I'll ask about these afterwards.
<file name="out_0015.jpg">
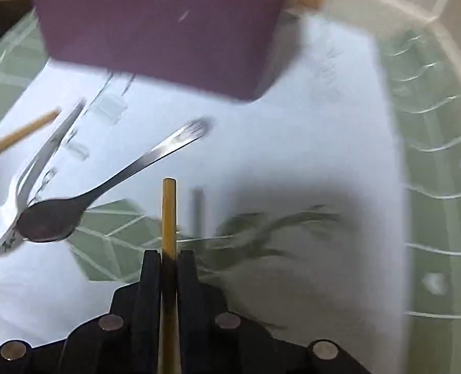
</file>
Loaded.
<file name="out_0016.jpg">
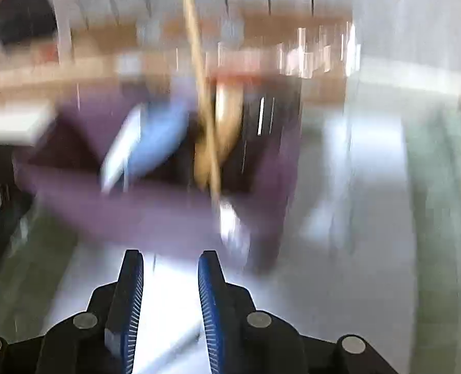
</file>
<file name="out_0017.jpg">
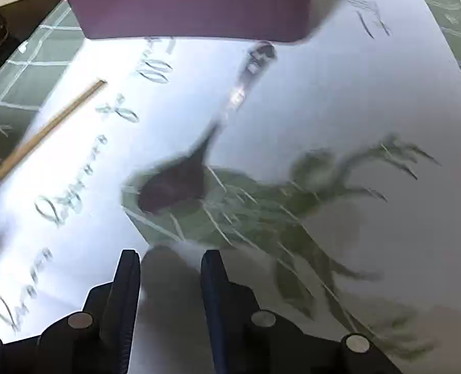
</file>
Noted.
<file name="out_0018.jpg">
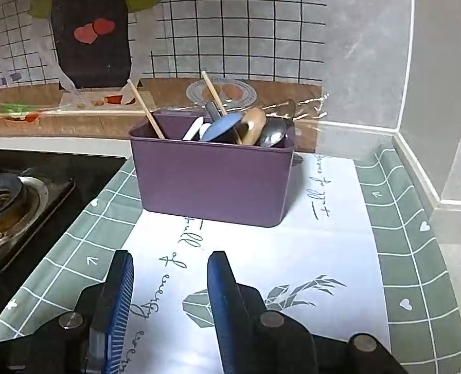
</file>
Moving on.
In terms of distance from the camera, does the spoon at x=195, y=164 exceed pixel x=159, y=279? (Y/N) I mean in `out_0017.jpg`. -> Y
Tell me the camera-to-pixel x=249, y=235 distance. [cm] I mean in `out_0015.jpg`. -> Maybe 17 centimetres.
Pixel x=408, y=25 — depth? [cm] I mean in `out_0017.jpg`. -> Roughly 21 centimetres from the viewpoint.
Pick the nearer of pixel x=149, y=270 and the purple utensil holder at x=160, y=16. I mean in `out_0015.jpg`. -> Pixel x=149, y=270, it seems.
